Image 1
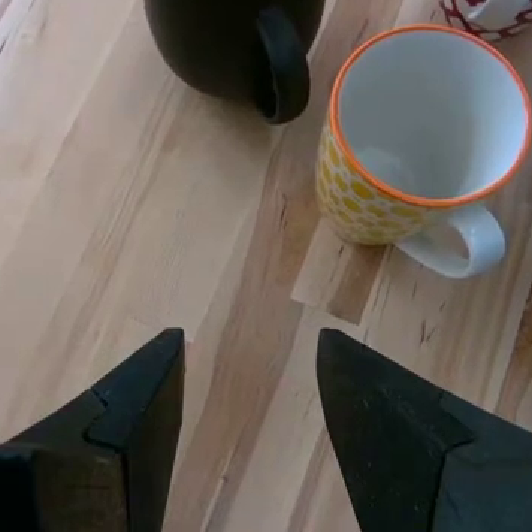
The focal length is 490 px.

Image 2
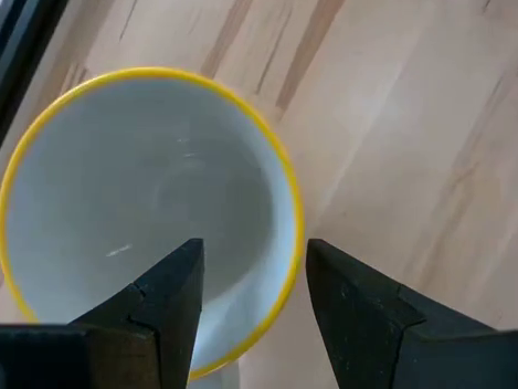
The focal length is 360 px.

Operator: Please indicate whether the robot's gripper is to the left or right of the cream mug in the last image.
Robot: right
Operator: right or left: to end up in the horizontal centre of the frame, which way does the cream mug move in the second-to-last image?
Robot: left
